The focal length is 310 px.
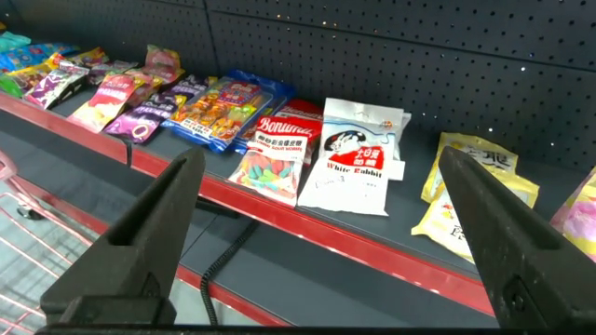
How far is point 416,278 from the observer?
0.44 meters

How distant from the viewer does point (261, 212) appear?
512mm

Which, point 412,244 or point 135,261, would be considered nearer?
point 135,261

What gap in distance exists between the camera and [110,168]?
111.0 cm

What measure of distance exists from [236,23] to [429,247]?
579mm

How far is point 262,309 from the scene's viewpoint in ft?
2.55

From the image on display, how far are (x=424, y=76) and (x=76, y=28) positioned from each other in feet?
3.34

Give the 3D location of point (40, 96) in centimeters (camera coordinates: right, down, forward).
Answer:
(-60.5, -17.3, 70.8)

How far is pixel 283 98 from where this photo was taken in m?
0.68

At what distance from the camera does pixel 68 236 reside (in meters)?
1.02

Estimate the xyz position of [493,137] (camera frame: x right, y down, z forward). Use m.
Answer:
(0.367, -0.062, 0.576)

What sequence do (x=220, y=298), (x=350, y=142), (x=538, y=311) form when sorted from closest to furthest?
(x=538, y=311) → (x=350, y=142) → (x=220, y=298)

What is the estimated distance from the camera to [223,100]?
64.2cm

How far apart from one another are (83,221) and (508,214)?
123.2 centimetres

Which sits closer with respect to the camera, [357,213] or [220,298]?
[357,213]

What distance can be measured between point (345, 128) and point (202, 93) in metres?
0.33

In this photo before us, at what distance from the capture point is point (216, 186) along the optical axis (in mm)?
536

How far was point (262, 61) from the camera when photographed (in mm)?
694

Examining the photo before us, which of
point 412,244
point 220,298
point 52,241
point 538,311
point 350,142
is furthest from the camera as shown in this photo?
point 52,241

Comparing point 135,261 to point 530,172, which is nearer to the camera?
point 135,261

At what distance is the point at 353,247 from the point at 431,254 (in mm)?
109

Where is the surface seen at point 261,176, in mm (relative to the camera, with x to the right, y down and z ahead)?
(-63, 12, 517)

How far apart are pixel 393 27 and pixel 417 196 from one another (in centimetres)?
29.4
